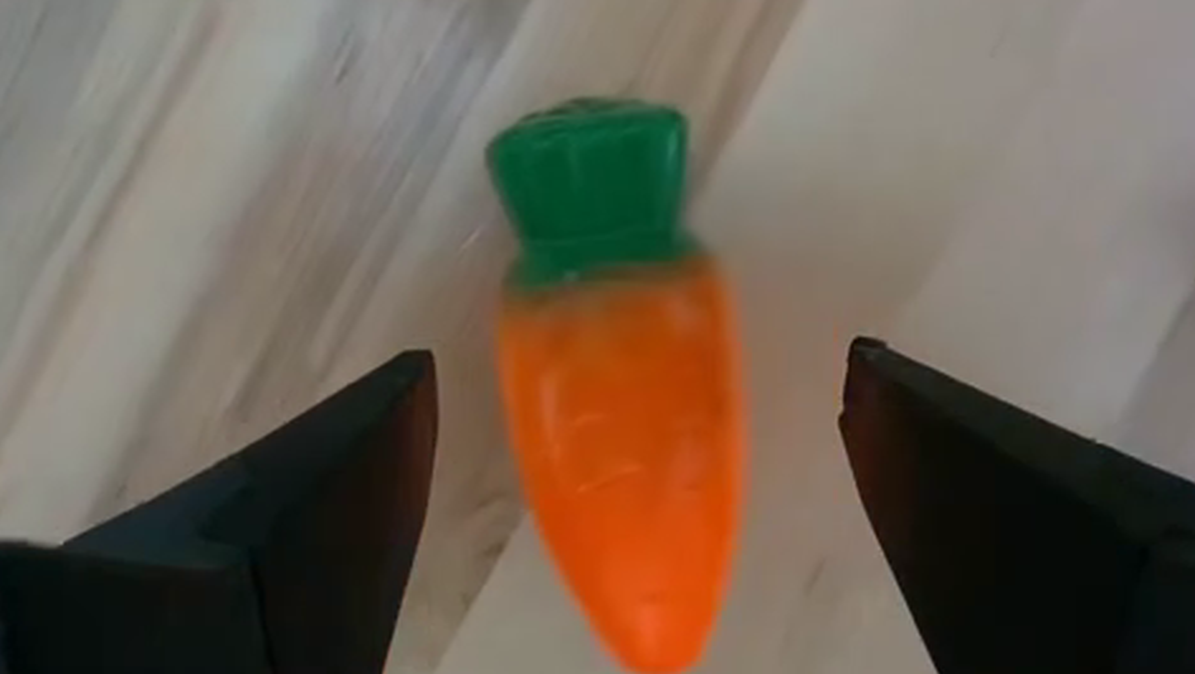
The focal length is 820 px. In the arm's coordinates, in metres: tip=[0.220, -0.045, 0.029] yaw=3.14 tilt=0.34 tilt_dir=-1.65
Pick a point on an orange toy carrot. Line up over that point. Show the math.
Orange toy carrot: pixel (611, 419)
Spot straight below the gripper: (621, 363)
Offset right in the image ≈ -0.001 m
Offset up in the image ≈ -0.009 m
Image right, in the arm's axes = (cos(yaw), sin(yaw)) = (cos(3.14), sin(3.14)) = (-1.000, 0.002)
Image up, in the arm's axes = (-sin(yaw), cos(yaw)) = (-0.002, -1.000)
Move = offset right × image right + offset up × image up = -0.001 × (-1.000, 0.002) + (-0.009) × (-0.002, -1.000) = (0.001, 0.009) m
New position = tip + move = (0.220, -0.045) + (0.001, 0.009) = (0.221, -0.036) m
Distance to move = √(0.001² + 0.009²) = 0.009 m
Lined up before the move (within 0.02 m)? 0.009 < 0.02, so yes
